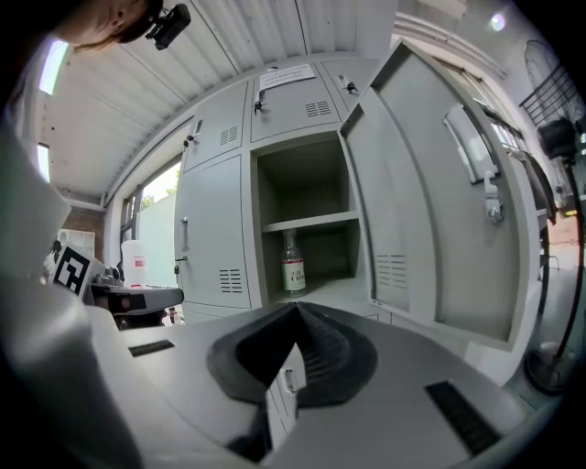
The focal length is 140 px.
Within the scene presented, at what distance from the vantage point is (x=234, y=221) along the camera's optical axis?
1.097 ft

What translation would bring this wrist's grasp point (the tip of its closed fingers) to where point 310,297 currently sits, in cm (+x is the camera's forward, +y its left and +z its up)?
(24.9, -4.9, -12.0)

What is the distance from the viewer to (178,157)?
4.894ft

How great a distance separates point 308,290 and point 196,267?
34.6 cm

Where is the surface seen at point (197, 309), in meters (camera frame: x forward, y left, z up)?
(0.340, 0.300, -0.230)

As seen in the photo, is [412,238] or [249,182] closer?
[412,238]

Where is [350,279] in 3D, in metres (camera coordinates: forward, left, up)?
(0.457, -0.194, -0.163)

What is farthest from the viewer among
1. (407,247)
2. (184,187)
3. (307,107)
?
(184,187)

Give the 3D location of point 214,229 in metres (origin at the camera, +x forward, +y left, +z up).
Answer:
(0.346, 0.220, 0.012)

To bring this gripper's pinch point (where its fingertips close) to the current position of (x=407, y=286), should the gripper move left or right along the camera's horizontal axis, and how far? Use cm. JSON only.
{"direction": "right", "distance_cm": 19.0}

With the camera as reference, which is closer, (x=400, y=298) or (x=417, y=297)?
(x=417, y=297)

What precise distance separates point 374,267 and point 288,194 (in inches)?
20.48

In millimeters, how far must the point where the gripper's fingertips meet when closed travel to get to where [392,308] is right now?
211

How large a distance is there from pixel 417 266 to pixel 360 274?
0.846 feet

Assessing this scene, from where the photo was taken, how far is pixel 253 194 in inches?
13.32

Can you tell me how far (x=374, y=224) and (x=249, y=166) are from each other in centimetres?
33.9

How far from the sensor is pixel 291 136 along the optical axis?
1.068ft

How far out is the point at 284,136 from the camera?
33.0 cm

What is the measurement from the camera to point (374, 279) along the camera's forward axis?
25.9 cm

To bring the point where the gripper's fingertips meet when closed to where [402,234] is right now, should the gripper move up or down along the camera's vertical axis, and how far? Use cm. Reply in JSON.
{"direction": "up", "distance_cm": 5.3}

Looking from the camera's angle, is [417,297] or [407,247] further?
[407,247]

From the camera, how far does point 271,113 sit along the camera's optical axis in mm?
348

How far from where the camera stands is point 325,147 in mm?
362

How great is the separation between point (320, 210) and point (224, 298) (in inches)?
20.21

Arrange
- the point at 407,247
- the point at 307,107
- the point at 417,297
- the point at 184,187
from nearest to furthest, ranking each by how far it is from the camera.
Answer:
the point at 417,297, the point at 407,247, the point at 307,107, the point at 184,187

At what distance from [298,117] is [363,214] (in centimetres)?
32.6

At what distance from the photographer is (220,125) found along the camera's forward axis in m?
0.388
